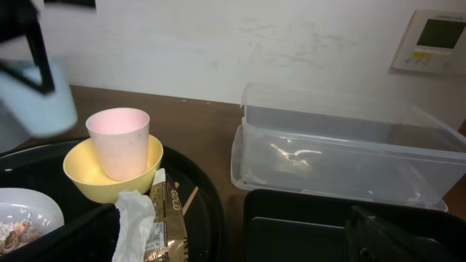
The remaining forward travel before the fingers are even with the white napkin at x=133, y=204 is 9.9 centimetres.
Centering the tool tip on the white napkin calls for a sideways translation of 9.2 centimetres to the left.
The yellow bowl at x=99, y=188 lies roughly 22.7 centimetres from the fingertips.
To be level with the pink cup, the gripper must still advance 23.3 centimetres.
The side offset from the fingertips to the pink cup works out to 16.2 centimetres to the left.
